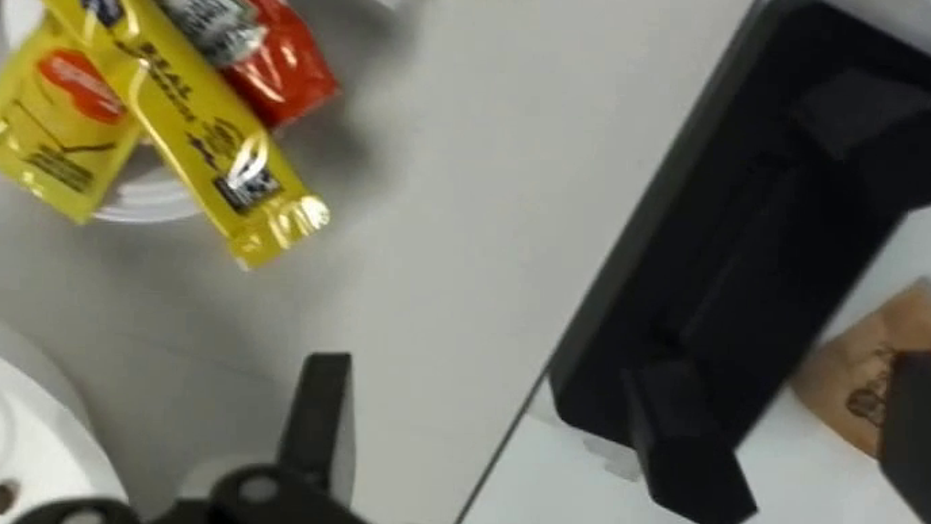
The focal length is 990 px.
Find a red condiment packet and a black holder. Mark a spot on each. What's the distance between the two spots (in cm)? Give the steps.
Red condiment packet: pixel (269, 46), depth ≈ 24.4 cm
Black holder: pixel (743, 272), depth ≈ 27.2 cm
Offset in the image plane ≈ 13.7 cm
Depth offset = 27.2 - 24.4 = 2.8 cm
Total distance = sqrt(offset in the image plane^2 + depth offset^2) = sqrt(13.7^2 + 2.8^2) = 14.0 cm
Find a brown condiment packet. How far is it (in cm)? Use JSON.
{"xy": [858, 381], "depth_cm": 30.4}
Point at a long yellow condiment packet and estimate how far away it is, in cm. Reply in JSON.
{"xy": [182, 95], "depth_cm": 24.6}
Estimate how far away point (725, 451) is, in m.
0.26
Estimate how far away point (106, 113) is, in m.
0.26
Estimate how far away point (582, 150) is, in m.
0.28
